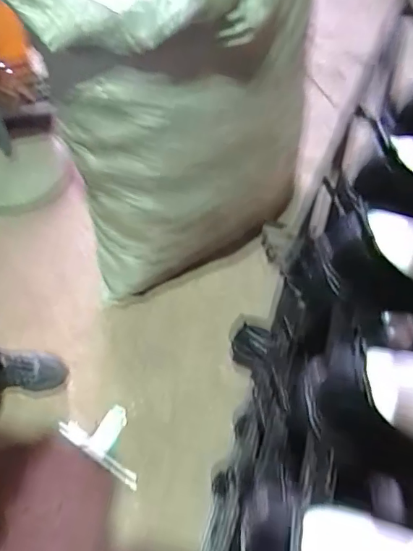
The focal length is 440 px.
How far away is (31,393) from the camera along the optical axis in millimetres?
1225

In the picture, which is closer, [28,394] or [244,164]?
[244,164]

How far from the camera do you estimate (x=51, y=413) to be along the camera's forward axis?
121.9 centimetres

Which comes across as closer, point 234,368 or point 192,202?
point 192,202

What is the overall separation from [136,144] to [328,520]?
848mm

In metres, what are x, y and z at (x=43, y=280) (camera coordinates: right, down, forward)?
(-0.545, 0.018, 1.430)

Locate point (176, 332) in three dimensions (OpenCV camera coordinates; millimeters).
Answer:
(-100, 176, 1406)

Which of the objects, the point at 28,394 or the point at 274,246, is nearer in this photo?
the point at 28,394

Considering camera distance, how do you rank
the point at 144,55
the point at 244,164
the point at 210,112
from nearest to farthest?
the point at 144,55 < the point at 210,112 < the point at 244,164

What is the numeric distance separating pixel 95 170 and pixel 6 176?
782 mm

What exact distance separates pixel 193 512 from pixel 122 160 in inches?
35.87

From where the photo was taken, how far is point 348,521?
0.995 feet

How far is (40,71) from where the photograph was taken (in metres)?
1.82

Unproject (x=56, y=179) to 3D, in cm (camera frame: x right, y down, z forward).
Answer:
(-59.3, -38.0, 167.7)

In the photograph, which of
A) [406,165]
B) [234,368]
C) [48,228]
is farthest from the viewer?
[48,228]

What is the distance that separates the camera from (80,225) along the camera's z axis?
1.53m

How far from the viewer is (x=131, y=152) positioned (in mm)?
999

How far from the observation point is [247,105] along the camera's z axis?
94.9cm

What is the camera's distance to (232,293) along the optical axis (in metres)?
1.48

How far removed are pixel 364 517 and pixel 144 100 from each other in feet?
2.68

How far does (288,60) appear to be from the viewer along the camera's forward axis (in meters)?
1.10

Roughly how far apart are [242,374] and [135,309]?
38.8 centimetres

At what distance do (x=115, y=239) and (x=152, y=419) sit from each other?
531mm
